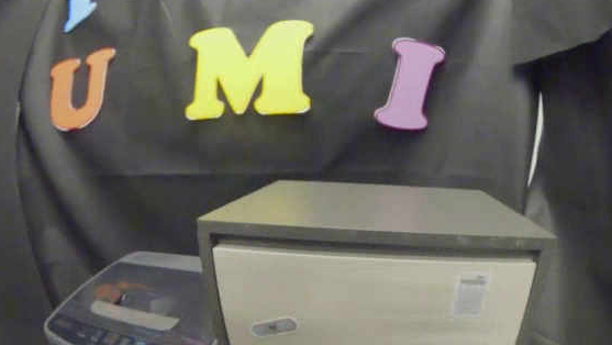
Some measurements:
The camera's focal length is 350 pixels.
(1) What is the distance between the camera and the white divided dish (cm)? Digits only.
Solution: White divided dish not visible.
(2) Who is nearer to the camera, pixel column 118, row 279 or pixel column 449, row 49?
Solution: pixel column 118, row 279
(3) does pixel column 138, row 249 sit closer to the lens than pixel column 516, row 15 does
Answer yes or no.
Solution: No.
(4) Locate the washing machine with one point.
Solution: column 134, row 337
